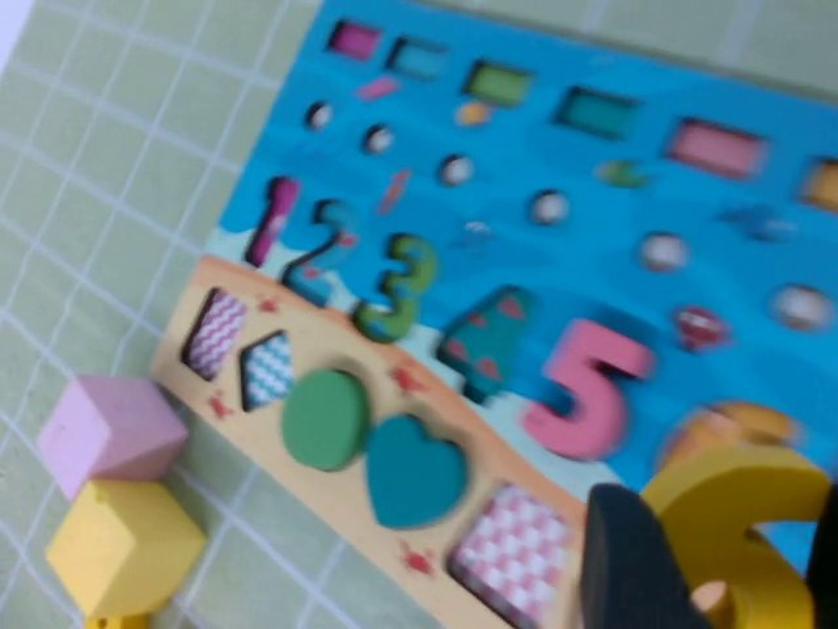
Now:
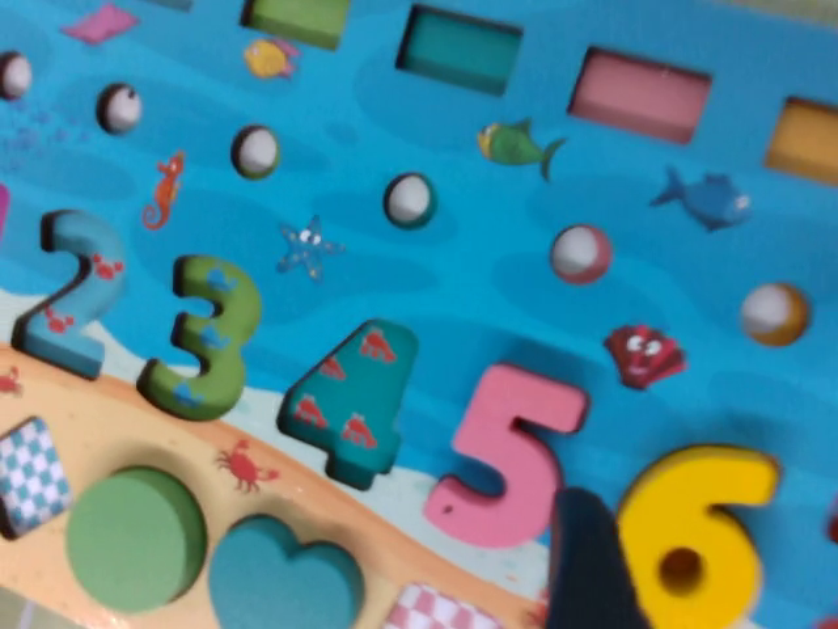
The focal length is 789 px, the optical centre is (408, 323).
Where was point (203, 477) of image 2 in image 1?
[377, 384]
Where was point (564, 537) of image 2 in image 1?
on the gripper
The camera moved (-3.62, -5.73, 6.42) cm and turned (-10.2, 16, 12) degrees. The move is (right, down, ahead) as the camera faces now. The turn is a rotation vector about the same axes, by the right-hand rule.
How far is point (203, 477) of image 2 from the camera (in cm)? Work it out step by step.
Same point in image 1: (377, 384)
Lens distortion: small
Corrected for the turn = (377, 384) rotated by (10.2, -16, -12) degrees = (148, 272)
Shift in y = 272 - 477 = -205 px
Pixels from centre = 272 - 323 = -51 px
Depth = (focal length · move down - pixels from centre · move ahead) / shift = (789 · (-5.73) - (-51) · 6.42) / (-205) = (-4520.97 - (-327.42)) / (-205) = -4193.55 / (-205) = 20.5 cm
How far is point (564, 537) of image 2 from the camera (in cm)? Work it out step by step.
Same point in image 1: it moves with the camera, so can't triangulate
Estimated depth ≈ 9.6 cm
